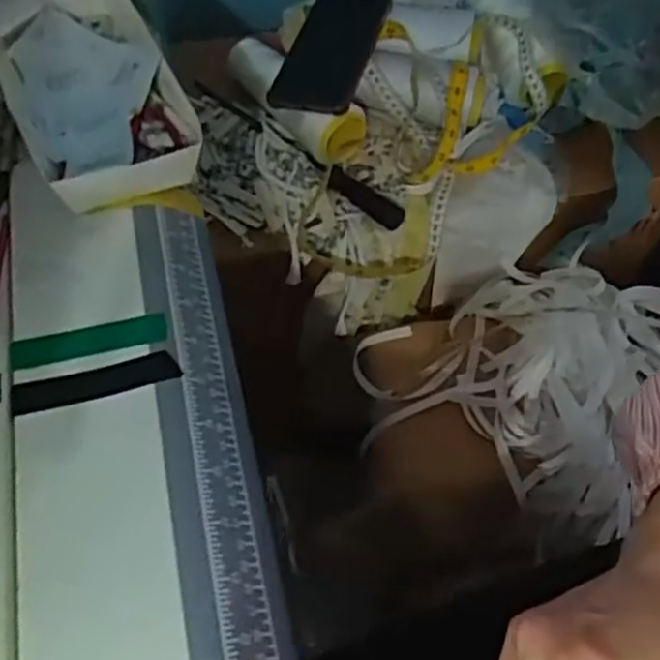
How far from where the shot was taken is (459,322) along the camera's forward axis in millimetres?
758

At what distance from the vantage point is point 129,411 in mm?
360

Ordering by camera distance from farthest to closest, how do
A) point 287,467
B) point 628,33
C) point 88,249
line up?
point 287,467 > point 628,33 > point 88,249

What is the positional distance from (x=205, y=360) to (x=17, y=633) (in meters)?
0.148

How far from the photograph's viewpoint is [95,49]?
50.5 centimetres

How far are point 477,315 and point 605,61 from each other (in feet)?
0.912

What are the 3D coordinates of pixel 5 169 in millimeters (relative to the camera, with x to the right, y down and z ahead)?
(-196, -97, 451)

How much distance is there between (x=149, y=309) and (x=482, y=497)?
1.280ft

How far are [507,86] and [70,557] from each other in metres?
0.624

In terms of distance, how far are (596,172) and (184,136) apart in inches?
16.78

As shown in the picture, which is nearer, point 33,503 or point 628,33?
point 33,503

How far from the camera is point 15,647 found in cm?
30.5

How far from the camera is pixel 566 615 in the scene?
30.1 cm

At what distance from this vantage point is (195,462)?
0.351 meters

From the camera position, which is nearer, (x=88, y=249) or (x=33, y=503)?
(x=33, y=503)

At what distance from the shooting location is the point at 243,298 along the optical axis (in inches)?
33.70

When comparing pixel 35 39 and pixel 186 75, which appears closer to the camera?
pixel 35 39

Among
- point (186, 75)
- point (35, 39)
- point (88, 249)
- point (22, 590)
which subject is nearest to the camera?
point (22, 590)

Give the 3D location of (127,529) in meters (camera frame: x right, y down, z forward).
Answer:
(-0.087, 0.086, 0.326)

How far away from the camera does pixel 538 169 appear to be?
685 mm

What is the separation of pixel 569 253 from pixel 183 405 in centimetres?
52.3

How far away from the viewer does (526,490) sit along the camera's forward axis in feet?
2.164

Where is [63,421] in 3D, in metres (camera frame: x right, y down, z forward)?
(-0.126, 0.043, 0.358)
